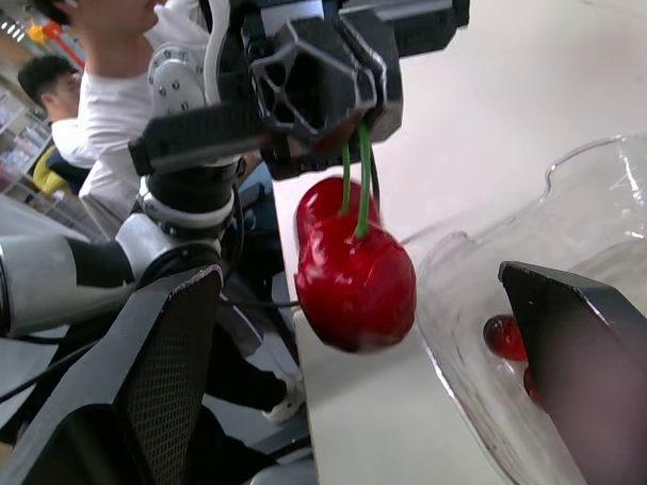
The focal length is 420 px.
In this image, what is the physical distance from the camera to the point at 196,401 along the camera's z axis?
8.0cm

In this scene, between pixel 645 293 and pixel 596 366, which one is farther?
pixel 645 293

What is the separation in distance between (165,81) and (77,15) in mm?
672

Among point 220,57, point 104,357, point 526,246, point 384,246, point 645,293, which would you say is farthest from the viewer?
point 526,246

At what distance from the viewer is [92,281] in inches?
11.11

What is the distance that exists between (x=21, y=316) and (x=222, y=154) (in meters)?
0.198

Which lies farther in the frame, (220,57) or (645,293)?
(645,293)

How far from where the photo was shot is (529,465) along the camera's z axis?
0.211 m

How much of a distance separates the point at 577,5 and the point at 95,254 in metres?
0.475

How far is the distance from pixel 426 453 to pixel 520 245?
0.147 metres

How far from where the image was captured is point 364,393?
0.297m

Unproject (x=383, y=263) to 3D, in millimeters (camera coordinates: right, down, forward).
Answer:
(13, 5, 89)

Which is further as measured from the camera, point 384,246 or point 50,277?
point 50,277

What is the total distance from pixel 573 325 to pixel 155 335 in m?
0.071

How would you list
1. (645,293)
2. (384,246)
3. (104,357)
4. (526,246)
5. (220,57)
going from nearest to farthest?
(104,357) → (384,246) → (220,57) → (645,293) → (526,246)

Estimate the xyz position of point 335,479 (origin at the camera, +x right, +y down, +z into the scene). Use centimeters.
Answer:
(0.8, 15.6, 27.4)

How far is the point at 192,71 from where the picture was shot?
238mm

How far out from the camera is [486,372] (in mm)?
251

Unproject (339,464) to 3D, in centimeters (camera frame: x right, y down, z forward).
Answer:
(1.1, 14.8, 27.8)

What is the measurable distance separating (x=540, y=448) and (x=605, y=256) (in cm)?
11.8

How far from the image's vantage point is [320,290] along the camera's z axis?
0.300ft

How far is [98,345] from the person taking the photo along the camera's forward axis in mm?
63

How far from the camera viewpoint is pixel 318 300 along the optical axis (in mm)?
92
